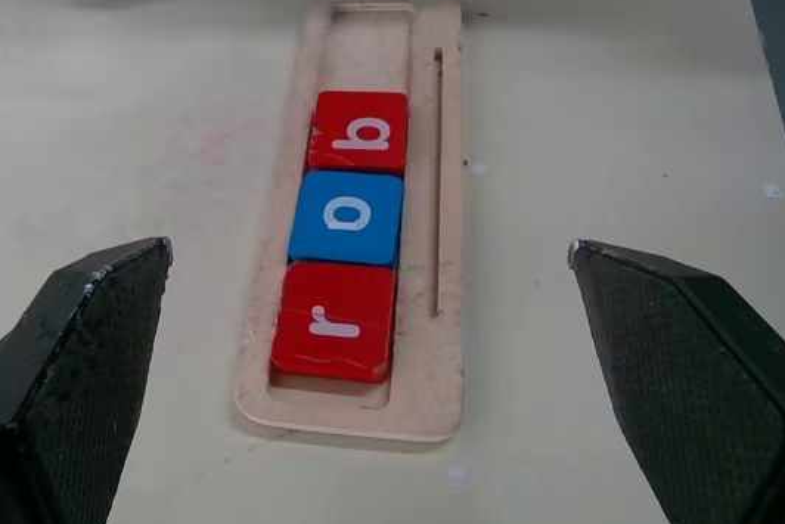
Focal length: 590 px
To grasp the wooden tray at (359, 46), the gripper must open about 6 centimeters.
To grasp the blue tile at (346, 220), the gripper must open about 3 centimeters.
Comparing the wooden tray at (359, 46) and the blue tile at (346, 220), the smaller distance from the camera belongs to the blue tile.
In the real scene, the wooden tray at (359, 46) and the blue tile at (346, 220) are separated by 8 centimeters, point to point.
